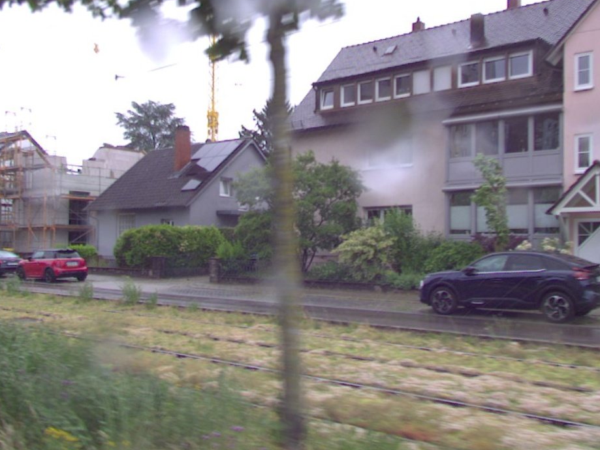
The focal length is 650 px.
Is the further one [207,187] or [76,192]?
[76,192]

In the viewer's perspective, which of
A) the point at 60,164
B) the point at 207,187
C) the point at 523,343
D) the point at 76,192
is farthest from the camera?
the point at 60,164

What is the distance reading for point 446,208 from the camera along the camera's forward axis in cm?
2535

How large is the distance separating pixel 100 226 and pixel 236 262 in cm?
1705

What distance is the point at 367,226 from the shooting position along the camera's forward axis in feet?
94.2

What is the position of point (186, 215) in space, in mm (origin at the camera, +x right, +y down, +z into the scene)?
(-6264, -474, 35676)

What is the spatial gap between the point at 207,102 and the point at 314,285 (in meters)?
54.1

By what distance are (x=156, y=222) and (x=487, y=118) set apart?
67.2 ft

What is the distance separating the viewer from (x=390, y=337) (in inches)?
444

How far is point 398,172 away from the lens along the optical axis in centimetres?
2745

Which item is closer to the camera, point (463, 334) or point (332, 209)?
point (463, 334)

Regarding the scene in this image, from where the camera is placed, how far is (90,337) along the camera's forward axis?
37.1 feet

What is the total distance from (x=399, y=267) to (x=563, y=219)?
5.79 meters

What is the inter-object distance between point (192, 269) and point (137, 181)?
1214 centimetres

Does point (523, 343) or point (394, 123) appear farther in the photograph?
point (394, 123)

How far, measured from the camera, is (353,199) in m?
27.1

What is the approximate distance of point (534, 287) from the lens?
14581 millimetres

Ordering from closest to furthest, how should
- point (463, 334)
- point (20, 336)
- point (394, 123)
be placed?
point (20, 336) < point (463, 334) < point (394, 123)

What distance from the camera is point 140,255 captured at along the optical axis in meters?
30.5

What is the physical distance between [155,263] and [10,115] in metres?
23.3

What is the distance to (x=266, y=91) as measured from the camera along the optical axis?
269 cm

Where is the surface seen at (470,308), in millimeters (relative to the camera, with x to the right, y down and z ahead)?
(4059, 1945, 15748)

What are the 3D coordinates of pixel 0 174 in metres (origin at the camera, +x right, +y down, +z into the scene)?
(-21.47, -3.54, 45.92)
